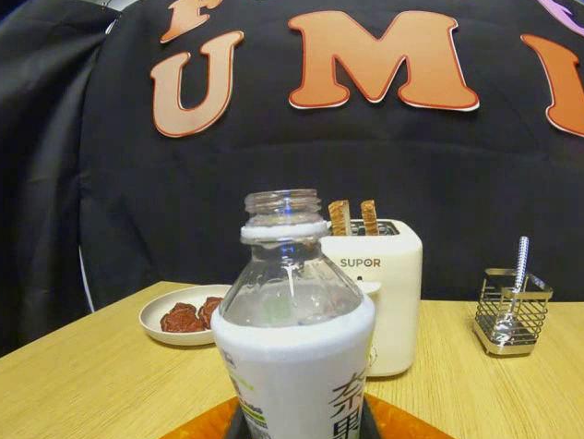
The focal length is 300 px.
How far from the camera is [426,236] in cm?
46.1

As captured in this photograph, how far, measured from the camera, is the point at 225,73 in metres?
0.585

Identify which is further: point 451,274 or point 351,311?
point 451,274

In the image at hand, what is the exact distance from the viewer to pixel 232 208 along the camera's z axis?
2.000 ft

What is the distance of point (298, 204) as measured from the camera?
94 mm

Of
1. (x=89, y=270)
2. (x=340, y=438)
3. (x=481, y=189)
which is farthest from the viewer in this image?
(x=89, y=270)

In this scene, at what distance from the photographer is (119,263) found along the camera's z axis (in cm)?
78.8

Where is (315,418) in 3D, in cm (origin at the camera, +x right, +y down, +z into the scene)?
(0.7, 7.2, 7.7)

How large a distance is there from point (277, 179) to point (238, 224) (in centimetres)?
13.4

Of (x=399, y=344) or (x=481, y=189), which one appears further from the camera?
(x=481, y=189)

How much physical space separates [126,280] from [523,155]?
1008 mm

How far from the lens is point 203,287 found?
0.531 meters

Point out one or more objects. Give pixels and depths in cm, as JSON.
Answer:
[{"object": "uncapped juice bottle", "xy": [298, 375], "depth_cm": 7.4}]

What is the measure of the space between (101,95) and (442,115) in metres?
0.995

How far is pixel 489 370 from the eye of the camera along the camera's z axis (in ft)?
0.752

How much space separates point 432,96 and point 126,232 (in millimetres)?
812

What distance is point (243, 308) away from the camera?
8.5 cm

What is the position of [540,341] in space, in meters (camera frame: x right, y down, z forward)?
(0.328, 0.161, 0.265)
